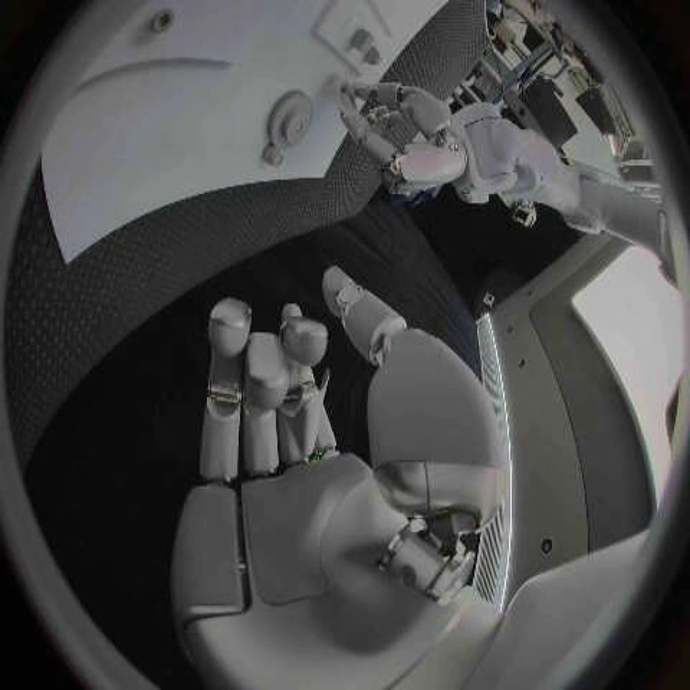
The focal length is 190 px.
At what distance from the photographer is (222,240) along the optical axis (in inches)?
9.02

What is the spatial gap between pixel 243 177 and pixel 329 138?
0.151 meters

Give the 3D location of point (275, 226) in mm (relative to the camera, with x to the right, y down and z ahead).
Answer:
(-119, -172, 319)

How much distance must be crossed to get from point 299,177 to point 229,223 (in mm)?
127

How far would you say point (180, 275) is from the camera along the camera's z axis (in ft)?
0.646

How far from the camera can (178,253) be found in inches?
6.87

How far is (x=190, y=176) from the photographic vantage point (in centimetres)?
12.2

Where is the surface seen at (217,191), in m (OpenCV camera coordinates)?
(-0.139, -0.138, 0.168)

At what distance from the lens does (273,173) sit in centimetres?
21.2

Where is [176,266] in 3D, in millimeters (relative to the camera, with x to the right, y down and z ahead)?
(-204, -77, 182)

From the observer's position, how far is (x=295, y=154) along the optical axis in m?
0.214

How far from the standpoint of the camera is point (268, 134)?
0.515 ft

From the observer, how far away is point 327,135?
227mm

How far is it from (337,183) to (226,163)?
0.955 ft

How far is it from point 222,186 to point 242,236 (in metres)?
0.102

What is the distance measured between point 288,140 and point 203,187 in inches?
3.94

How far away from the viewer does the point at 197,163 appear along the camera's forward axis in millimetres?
119
